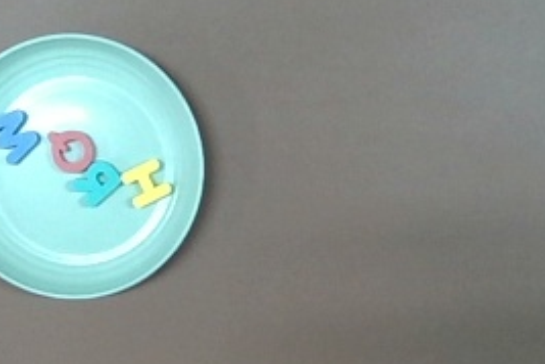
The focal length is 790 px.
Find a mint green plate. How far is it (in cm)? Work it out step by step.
Pixel: (35, 230)
Endpoints: (72, 35), (72, 297)
Apparent size = 297 − 35 = 262 px
Actual size ≈ 19.9 cm
Depth = focal length × actual size / apparent size = 790 × 19.9 / 262 = 60.0 cm
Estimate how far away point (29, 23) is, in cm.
60.7
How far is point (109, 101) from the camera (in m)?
0.610
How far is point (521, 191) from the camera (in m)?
0.618
